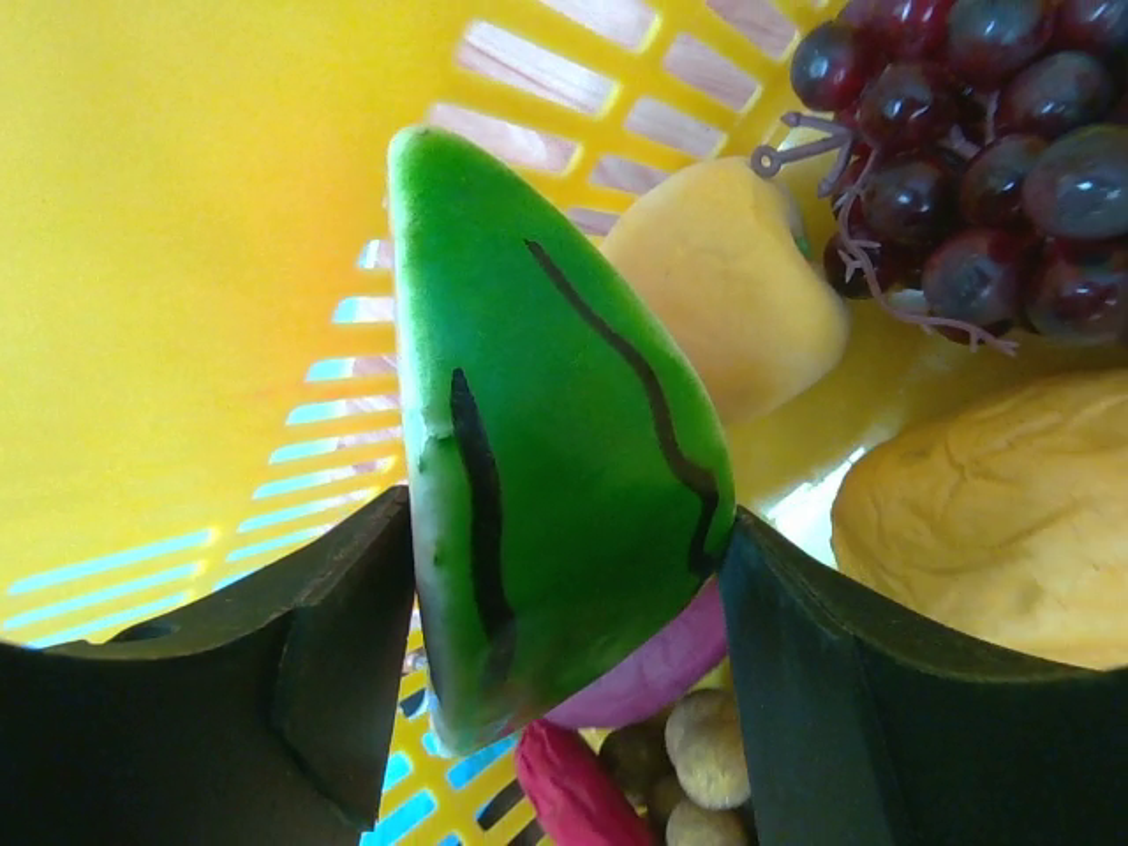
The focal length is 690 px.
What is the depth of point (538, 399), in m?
0.101
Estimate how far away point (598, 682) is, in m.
0.192
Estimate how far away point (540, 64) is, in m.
0.127
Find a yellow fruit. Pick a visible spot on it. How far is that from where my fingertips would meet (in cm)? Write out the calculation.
Where the fingertips would meet: pixel (571, 515), depth: about 14.9 cm
Yellow fruit: pixel (707, 251), depth: about 15.1 cm
Forward = object depth - fingertip depth = 15.1 - 14.9 = 0.2 cm
Right of the fingertips: about 3.0 cm
Down from the fingertips: about -5.7 cm
Straight-line distance = sqrt(forward^2 + right^2 + down^2) = sqrt(0.2^2 + 3.0^2 + (-5.7)^2) = 6.4 cm
